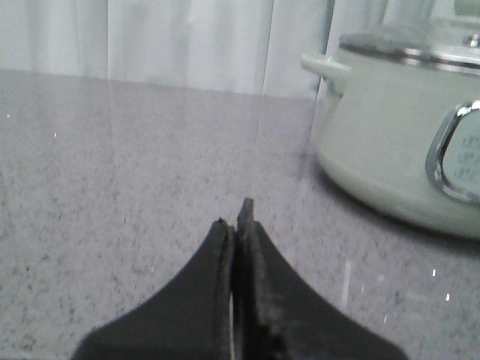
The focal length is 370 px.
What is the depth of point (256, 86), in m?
0.77
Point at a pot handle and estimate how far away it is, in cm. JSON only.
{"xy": [320, 64], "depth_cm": 33.4}
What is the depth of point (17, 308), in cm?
20.0
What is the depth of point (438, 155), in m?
0.27
